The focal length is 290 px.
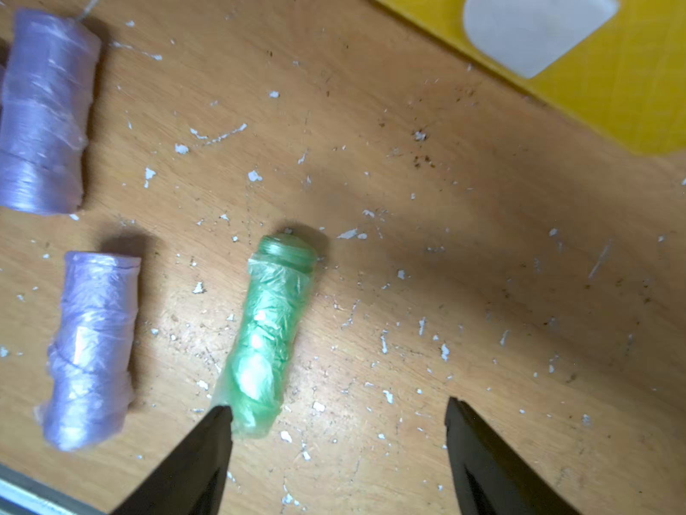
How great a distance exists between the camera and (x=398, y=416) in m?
0.209

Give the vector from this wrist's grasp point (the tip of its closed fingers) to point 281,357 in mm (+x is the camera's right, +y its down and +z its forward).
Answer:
(-34, 6, 76)

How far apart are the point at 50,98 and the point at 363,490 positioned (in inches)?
11.82

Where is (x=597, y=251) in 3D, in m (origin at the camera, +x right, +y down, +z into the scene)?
(0.189, -0.004, 0.222)

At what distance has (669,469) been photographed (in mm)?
236

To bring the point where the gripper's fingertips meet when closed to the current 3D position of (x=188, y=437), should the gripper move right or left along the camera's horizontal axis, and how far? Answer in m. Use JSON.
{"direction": "left", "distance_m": 0.041}

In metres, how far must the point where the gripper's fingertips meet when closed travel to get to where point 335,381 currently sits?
0.112

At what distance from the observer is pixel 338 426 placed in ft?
0.671

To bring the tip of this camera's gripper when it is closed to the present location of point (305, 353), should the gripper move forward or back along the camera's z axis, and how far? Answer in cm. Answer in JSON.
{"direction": "forward", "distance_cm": 10.5}

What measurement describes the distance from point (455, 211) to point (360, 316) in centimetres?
9.7

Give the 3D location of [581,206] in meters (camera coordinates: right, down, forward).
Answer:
(0.175, -0.035, 0.219)

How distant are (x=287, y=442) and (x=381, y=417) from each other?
68mm

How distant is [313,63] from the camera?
193 millimetres

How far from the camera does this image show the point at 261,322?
0.166 meters

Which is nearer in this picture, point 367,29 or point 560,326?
point 367,29

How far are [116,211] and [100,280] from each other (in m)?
0.050

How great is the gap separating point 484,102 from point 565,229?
0.345 ft

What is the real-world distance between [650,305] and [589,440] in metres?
0.106

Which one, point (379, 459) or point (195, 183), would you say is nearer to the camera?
point (195, 183)

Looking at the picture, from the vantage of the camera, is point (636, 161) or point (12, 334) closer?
point (12, 334)

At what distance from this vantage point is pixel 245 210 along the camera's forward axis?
192 millimetres

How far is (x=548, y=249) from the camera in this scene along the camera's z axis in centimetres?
21.7

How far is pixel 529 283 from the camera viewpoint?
0.217 m

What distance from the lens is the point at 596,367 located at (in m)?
0.225

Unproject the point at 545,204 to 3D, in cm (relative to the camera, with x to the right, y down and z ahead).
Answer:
(14.7, -3.6, 21.6)
